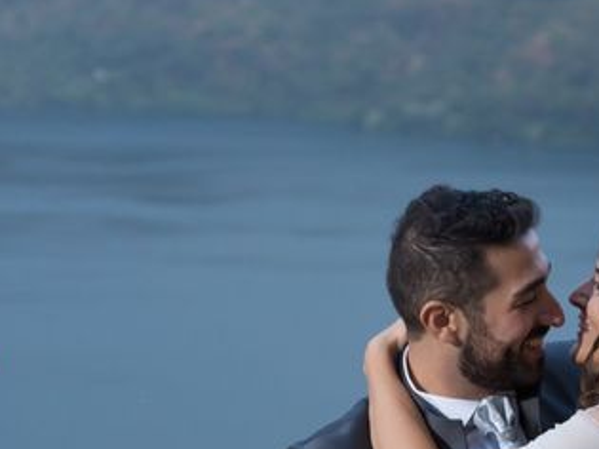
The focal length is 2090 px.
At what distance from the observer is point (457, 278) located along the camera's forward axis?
244cm

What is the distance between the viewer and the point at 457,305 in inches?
96.7

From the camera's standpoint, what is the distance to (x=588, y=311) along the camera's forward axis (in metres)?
2.39

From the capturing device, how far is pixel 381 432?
2.42 m

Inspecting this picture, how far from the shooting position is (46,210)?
1221 centimetres

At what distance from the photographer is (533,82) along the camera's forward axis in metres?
12.9

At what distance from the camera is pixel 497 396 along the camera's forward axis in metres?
2.57

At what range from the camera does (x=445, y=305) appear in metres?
2.46
